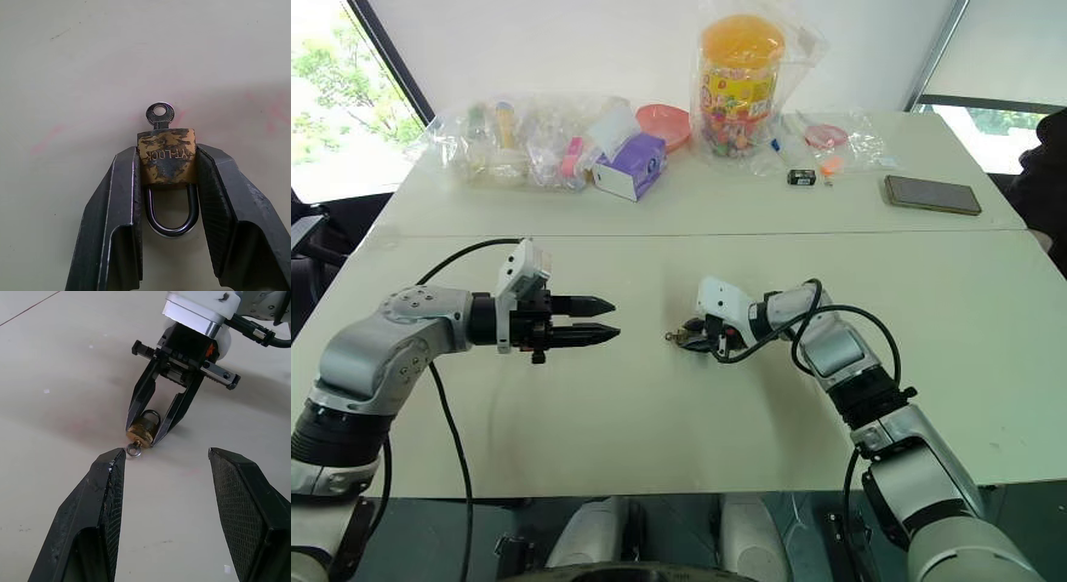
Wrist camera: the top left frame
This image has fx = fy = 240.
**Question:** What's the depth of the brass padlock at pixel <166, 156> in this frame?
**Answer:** It's about 9.0 centimetres away.

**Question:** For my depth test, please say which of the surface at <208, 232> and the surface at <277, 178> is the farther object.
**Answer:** The surface at <277, 178> lies farther out.

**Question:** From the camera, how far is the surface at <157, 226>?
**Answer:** Its depth is about 8.1 centimetres.

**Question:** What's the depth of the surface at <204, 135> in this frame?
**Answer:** Estimated at 10.7 centimetres.

